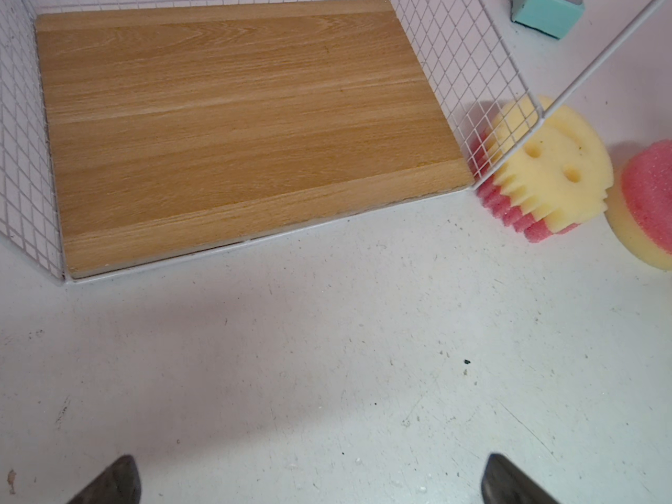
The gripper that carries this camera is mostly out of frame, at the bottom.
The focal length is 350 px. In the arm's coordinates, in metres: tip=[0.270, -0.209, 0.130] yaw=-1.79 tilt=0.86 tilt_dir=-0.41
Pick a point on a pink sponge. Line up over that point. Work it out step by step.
Pink sponge: pixel (668, 222)
Going straight down, the gripper lands at: (263, 451)
Error right in the picture ~ 0.317 m
Error up in the picture ~ 0.153 m
Picture right, in the arm's axes = (cos(yaw), sin(yaw)) = (cos(-1.79), sin(-1.79)) = (-0.217, -0.976)
Picture up, in the arm's axes = (-sin(yaw), cos(yaw)) = (0.976, -0.217)
Move = error right * picture right + error up * picture up = 0.317 * (-0.217, -0.976) + 0.153 * (0.976, -0.217) = (0.081, -0.343) m
Goal = tip + move = (0.270, -0.209) + (0.081, -0.343) = (0.351, -0.552) m
Length of the move = sqrt(0.081**2 + (-0.343)**2) = 0.352 m
Lined up before the move (within 0.02 m)? 0.352 >= 0.02, so no
